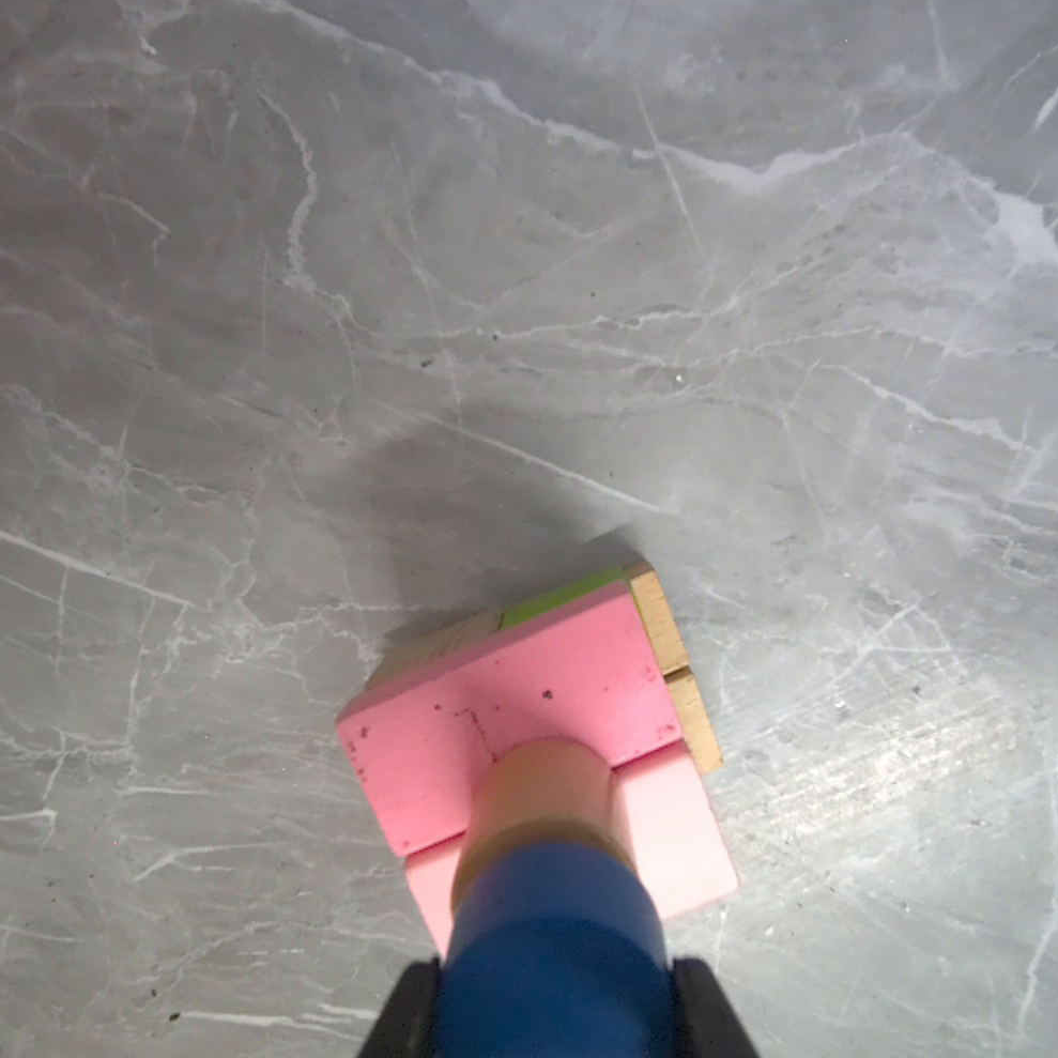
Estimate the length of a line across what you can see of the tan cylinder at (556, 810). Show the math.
Physical size ≈ 2.4 cm
Edges: (466, 832), (613, 797)
Apparent size = √((613 - 466)² + (832 - 797)²) = 151 px
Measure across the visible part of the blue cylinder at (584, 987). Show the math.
Physical size ≈ 2.7 cm
Edges: (441, 987), (669, 987)
Apparent size = 669 - 441 = 228 px
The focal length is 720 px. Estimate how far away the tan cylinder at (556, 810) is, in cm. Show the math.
Distance = focal length · physical size / apparent size = 720 · 2.4 / 151 = 11.4 cm
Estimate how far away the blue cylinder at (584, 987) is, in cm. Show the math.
Distance = focal length · physical size / apparent size = 720 · 2.7 / 228 = 8.5 cm
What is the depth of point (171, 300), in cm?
17.8
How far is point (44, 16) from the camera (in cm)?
16.7
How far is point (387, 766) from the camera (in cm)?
13.6
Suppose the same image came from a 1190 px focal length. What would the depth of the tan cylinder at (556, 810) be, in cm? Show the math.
Distance = focal length · physical size / apparent size = 1190 · 2.4 / 151 = 18.9 cm
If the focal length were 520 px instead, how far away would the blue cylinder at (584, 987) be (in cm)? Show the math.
Distance = focal length · physical size / apparent size = 520 · 2.7 / 228 = 6.2 cm
